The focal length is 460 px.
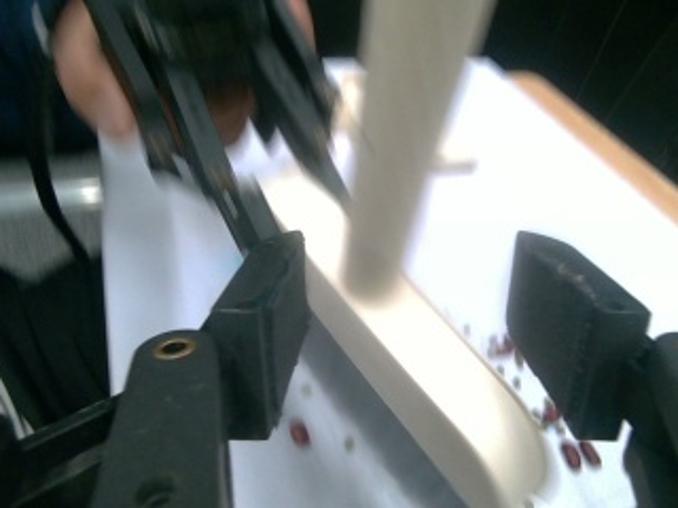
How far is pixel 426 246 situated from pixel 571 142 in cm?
26.0

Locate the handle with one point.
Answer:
(401, 138)

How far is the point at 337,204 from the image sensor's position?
0.584 feet

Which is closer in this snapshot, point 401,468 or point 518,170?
point 401,468

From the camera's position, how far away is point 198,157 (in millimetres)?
165

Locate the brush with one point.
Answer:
(422, 390)

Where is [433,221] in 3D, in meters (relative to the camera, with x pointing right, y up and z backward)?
(0.076, 0.026, -0.365)

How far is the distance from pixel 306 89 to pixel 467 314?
7.35 inches

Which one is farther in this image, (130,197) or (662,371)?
(130,197)

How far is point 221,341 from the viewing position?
0.236ft

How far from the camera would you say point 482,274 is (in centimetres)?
33.2

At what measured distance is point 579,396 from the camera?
74 millimetres

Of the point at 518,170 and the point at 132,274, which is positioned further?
the point at 518,170

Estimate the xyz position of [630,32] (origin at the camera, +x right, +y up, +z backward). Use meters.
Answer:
(0.916, 0.697, -1.373)

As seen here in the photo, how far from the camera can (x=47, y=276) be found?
1.157 ft

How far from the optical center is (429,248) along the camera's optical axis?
1.122ft

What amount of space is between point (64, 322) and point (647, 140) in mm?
1851

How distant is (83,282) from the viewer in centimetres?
35.3
